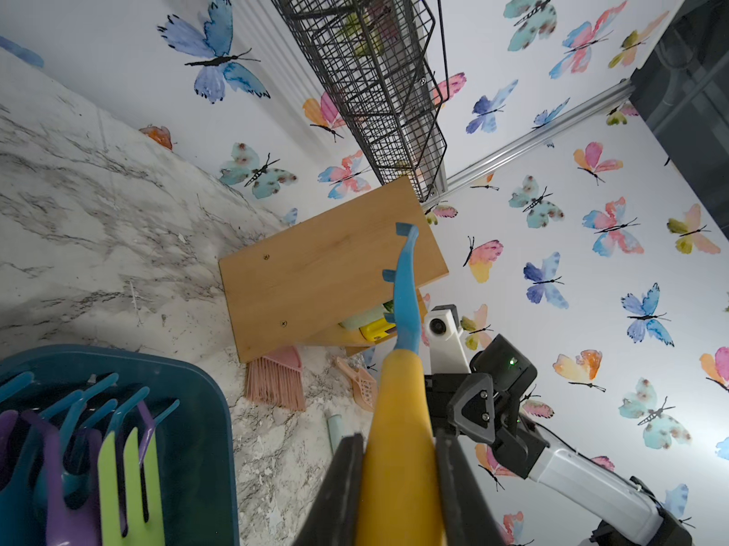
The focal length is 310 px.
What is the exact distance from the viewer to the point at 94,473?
21.7 centimetres

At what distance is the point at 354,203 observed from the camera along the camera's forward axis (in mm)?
445

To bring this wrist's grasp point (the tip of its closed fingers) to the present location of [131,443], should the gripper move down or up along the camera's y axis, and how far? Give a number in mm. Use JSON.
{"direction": "down", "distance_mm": 69}

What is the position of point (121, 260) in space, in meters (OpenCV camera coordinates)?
(-0.248, -0.011, 0.344)

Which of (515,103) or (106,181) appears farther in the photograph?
(515,103)

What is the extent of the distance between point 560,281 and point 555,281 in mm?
12

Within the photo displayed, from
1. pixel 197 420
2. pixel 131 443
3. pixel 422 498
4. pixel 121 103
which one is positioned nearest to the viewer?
pixel 422 498

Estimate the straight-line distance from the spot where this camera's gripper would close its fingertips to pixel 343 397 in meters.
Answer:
0.599

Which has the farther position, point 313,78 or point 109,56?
point 313,78

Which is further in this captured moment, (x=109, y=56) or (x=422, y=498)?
(x=109, y=56)

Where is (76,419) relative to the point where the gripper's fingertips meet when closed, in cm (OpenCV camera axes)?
(-20.6, 4.3, 13.6)

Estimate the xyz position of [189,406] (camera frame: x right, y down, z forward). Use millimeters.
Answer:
(-156, 114, 293)

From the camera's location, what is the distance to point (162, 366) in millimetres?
261

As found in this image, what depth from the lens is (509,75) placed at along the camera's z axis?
0.593m

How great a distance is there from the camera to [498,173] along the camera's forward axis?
83.6cm

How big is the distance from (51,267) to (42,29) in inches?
9.43

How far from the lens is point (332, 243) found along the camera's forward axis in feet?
1.439

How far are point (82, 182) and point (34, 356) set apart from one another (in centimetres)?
21.8

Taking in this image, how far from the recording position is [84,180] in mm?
346

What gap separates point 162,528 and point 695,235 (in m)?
1.059

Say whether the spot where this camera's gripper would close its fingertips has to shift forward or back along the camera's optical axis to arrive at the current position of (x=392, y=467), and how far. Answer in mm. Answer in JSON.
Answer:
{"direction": "back", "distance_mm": 23}

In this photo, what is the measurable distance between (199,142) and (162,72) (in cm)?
11.4

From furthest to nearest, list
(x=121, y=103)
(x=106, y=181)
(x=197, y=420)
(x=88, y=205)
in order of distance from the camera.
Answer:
(x=121, y=103)
(x=106, y=181)
(x=88, y=205)
(x=197, y=420)

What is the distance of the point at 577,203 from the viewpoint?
29.65 inches

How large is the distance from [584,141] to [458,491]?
983 millimetres

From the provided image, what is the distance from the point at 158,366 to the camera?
0.259 meters

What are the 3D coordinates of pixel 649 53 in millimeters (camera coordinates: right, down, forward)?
(672, -485, 665)
